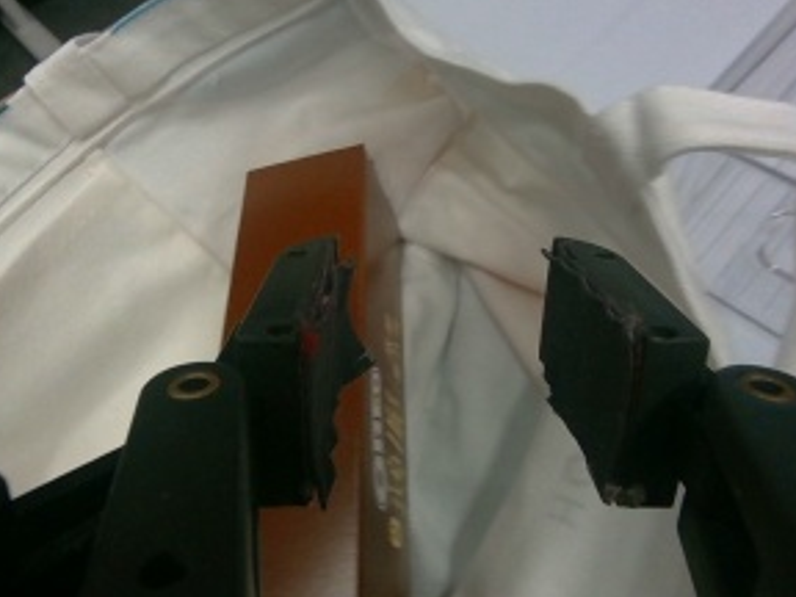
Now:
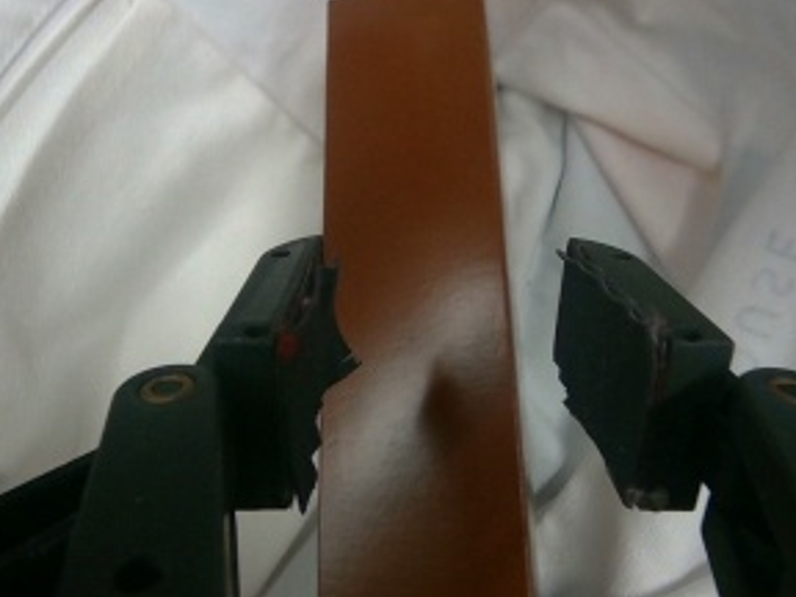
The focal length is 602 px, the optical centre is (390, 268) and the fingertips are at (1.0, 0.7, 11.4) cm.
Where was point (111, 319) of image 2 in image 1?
[45, 441]
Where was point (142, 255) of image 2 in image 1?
[76, 385]
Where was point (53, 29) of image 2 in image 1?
[24, 195]
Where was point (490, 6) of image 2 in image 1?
[384, 175]
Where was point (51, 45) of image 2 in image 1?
[20, 207]
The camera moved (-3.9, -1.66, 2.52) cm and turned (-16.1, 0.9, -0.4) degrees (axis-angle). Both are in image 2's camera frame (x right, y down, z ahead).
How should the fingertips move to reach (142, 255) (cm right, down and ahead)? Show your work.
In image 1: (76, 385)
Lens distortion: small
With the camera's turn undone = (76, 385) rotated by (16.1, -0.9, 0.4) degrees = (68, 212)
Shift in x = 68 - 142 = -74 px
Pixels from centre = 68 - 390 = -322 px
Depth = (focal length · move right - pixels from centre · move ahead) / shift = (602 · (-3.9) - (-322) · 2.52) / (-74) = (-2347.8 - (-811.44)) / (-74) = -1536.36 / (-74) = 20.8 cm
Right of the camera = (x - centre x) · depth / focal length = (142 - 390) · 20.8 / 602 = -8.6 cm
Down from the camera = (y - centre y) · depth / focal length = (255 - 268) · 20.8 / 602 = -0.4 cm
From the fingertips = (right, down, depth) - fingertips = (-8.6, -0.4, 20.8) - (1.0, 0.7, 11.4) = (-9.6, -1.1, 9.4) cm
Between the fingers? no
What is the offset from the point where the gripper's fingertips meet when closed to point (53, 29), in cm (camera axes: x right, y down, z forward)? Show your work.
In image 1: (24, 195)
Lens distortion: small
With the camera's turn undone = (24, 195) rotated by (16.1, -0.9, 0.4) degrees = (-18, 8)
Shift in x = -18 - 53 = -71 px
Pixels from centre = -18 - 390 = -408 px
Depth = (focal length · move right - pixels from centre · move ahead) / shift = (602 · (-3.9) - (-408) · 2.52) / (-71) = (-2347.8 - (-1028.16)) / (-71) = -1319.64 / (-71) = 18.6 cm
Right of the camera = (x - centre x) · depth / focal length = (53 - 390) · 18.6 / 602 = -10.4 cm
Down from the camera = (y - centre y) · depth / focal length = (29 - 268) · 18.6 / 602 = -7.4 cm
From the fingertips = (right, down, depth) - fingertips = (-10.4, -7.4, 18.6) - (1.0, 0.7, 11.4) = (-11.4, -8.1, 7.2) cm
Between the fingers? no
